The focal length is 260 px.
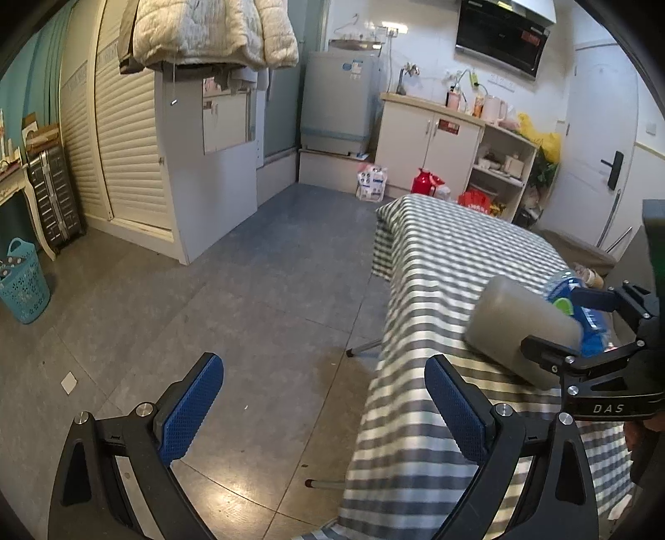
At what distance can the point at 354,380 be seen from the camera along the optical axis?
2.358 feet

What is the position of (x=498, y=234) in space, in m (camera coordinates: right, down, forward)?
(0.333, -0.094, 0.395)

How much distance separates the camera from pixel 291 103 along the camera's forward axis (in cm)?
144.4

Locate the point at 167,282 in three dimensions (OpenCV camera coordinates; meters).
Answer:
(-0.655, -0.008, 0.938)

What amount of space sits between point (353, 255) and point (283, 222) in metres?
0.476

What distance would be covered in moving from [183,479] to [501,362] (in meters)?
0.698

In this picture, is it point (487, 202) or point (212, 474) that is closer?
point (212, 474)

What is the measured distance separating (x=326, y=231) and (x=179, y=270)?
2.567 feet

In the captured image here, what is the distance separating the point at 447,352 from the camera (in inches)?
7.66

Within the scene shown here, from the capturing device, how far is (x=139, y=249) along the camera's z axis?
1.100 meters

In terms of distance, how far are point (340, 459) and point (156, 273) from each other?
3.390ft

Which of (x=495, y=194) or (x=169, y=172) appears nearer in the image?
(x=169, y=172)

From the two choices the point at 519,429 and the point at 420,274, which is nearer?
the point at 519,429

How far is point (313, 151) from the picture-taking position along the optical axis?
173.4 centimetres

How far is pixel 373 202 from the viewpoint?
1.751m

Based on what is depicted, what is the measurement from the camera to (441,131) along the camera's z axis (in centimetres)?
139.3

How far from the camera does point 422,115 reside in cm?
137.4

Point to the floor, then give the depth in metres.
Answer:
(208,312), 0.854 metres
